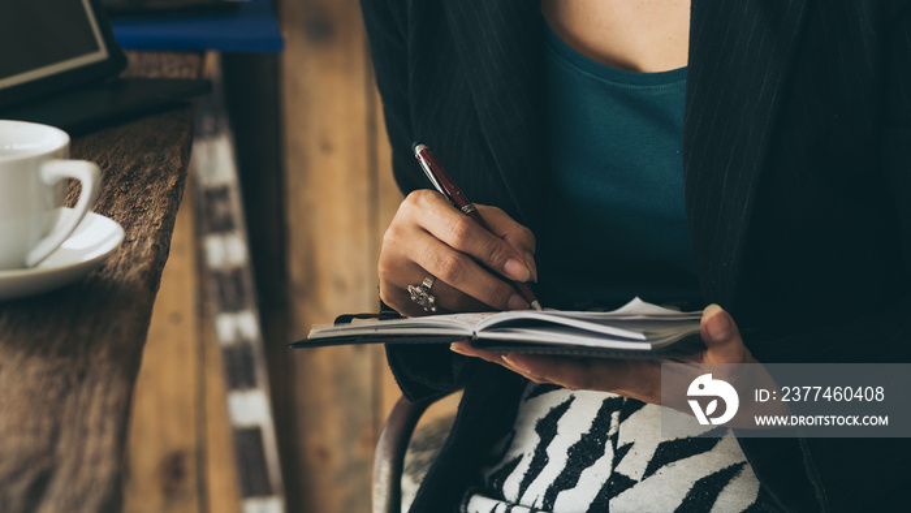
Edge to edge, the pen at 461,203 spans 0.010 m.
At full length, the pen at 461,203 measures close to 0.140 m.
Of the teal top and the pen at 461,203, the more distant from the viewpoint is the teal top.
